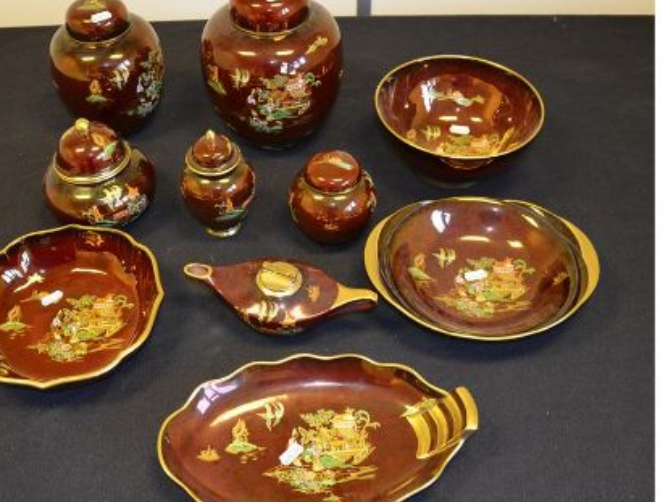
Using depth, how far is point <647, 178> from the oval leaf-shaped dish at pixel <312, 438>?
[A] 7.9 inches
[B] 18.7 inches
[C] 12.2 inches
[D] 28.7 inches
[B]

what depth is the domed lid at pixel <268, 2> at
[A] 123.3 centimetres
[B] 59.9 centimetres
[A]

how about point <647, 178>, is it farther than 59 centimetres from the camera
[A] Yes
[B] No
[A]

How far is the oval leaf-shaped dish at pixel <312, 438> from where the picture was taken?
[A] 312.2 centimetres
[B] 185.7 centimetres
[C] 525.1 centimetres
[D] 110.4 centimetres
[D]

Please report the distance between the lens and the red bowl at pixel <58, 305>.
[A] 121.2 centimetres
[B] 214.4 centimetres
[A]

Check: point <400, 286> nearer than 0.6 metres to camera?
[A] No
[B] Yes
[A]

